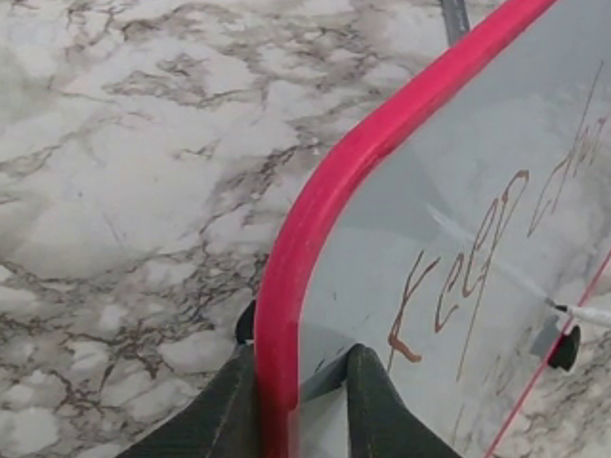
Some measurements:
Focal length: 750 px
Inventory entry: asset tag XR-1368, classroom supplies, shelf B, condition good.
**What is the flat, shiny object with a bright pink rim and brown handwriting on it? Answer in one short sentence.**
It is a whiteboard.

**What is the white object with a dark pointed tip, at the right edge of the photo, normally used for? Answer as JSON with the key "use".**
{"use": "writing or drawing"}

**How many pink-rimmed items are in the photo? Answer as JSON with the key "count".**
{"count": 1}

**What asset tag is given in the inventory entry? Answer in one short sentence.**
The asset tag is XR-1368.

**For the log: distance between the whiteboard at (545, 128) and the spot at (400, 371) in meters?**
0.079

